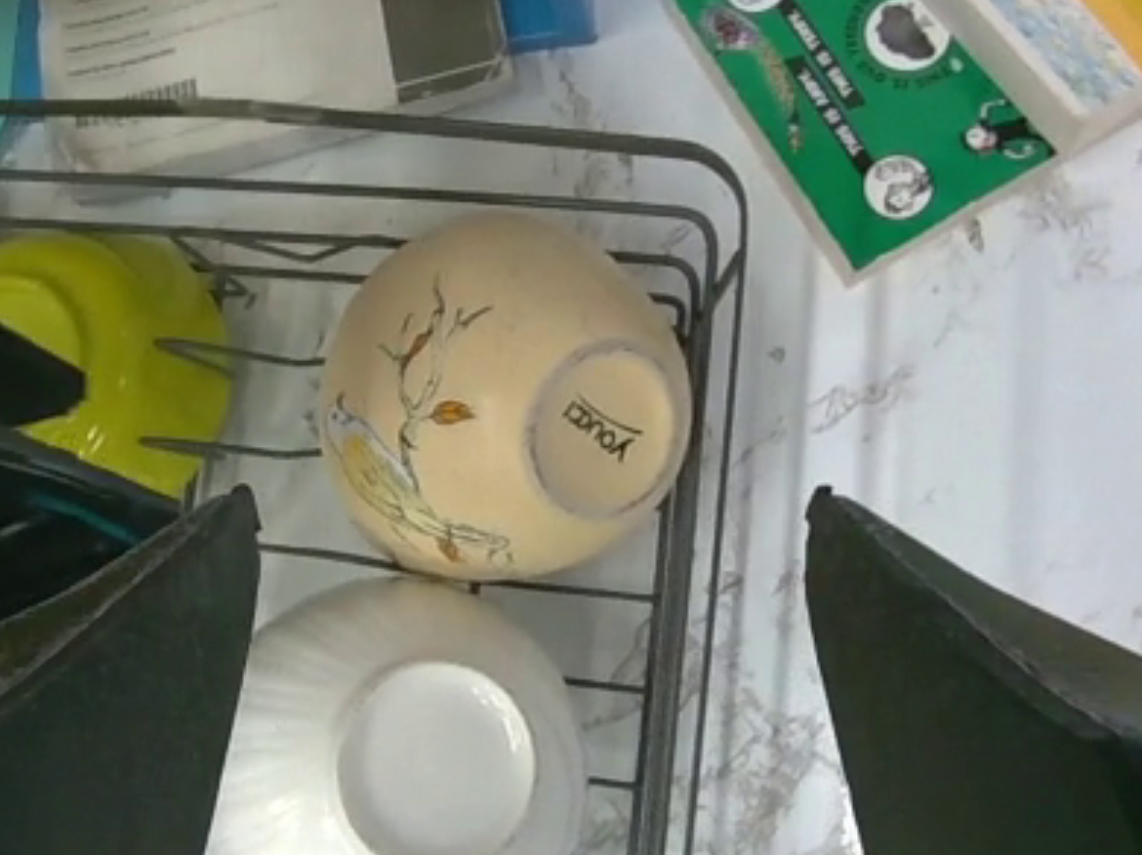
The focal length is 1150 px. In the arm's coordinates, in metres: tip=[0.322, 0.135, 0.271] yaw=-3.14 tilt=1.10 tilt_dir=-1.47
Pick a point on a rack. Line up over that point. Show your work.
Rack: pixel (285, 241)
Where the gripper would land: (675, 588)
Error right in the image ≈ -0.147 m
Error up in the image ≈ 0.134 m
Image right, in the arm's axes = (cos(yaw), sin(yaw)) = (cos(-3.14), sin(-3.14)) = (-1.000, -0.002)
Image up, in the arm's axes = (-sin(yaw), cos(yaw)) = (0.002, -1.000)
Move = error right × image right + error up × image up = -0.147 × (-1.000, -0.002) + 0.134 × (0.002, -1.000) = (0.147, -0.134) m
New position = tip + move = (0.322, 0.135) + (0.147, -0.134) = (0.469, 0.001) m
Length of the move = √(0.147² + (-0.134)²) = 0.199 m
Lined up to begin with (within 0.02 m)? 0.199 ≥ 0.02, so no
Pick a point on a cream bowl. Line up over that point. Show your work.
Cream bowl: pixel (402, 800)
Where the gripper would land: (675, 588)
Error right in the image ≈ -0.061 m
Error up in the image ≈ -0.055 m
Image right, in the arm's axes = (cos(yaw), sin(yaw)) = (cos(-3.14), sin(-3.14)) = (-1.000, -0.002)
Image up, in the arm's axes = (-sin(yaw), cos(yaw)) = (0.002, -1.000)
Move = error right × image right + error up × image up = -0.061 × (-1.000, -0.002) + (-0.055) × (0.002, -1.000) = (0.061, 0.055) m
New position = tip + move = (0.322, 0.135) + (0.061, 0.055) = (0.383, 0.190) m
Length of the move = √(0.061² + 0.055²) = 0.082 m
Lined up to begin with (within 0.02 m)? 0.082 ≥ 0.02, so no
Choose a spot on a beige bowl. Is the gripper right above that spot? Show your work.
Beige bowl: pixel (505, 387)
Where the gripper would land: (675, 588)
Error right in the image ≈ -0.032 m
Error up in the image ≈ 0.046 m
Image right, in the arm's axes = (cos(yaw), sin(yaw)) = (cos(-3.14), sin(-3.14)) = (-1.000, -0.002)
Image up, in the arm's axes = (-sin(yaw), cos(yaw)) = (0.002, -1.000)
Move = error right × image right + error up × image up = -0.032 × (-1.000, -0.002) + 0.046 × (0.002, -1.000) = (0.032, -0.046) m
New position = tip + move = (0.322, 0.135) + (0.032, -0.046) = (0.354, 0.089) m
Length of the move = √(0.032² + (-0.046)²) = 0.056 m
Lined up (within 0.02 m)? 0.056 ≥ 0.02, so no
